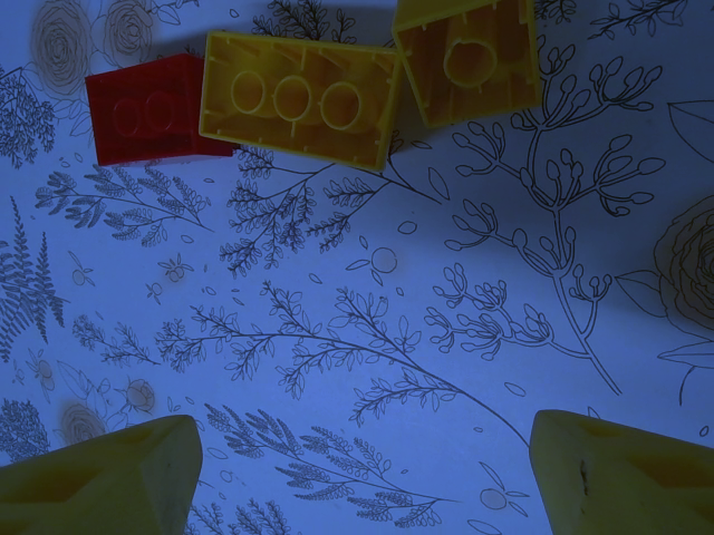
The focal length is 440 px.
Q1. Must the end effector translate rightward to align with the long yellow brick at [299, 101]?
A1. Nope.

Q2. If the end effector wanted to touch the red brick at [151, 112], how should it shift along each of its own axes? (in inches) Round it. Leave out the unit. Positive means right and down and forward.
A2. (-3, -2, +3)

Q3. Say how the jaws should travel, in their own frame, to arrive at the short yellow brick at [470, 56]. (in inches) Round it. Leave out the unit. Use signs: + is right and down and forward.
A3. (+1, -3, +2)

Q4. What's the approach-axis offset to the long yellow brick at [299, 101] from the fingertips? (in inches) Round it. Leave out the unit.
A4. 3

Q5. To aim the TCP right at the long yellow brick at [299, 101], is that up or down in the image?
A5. up

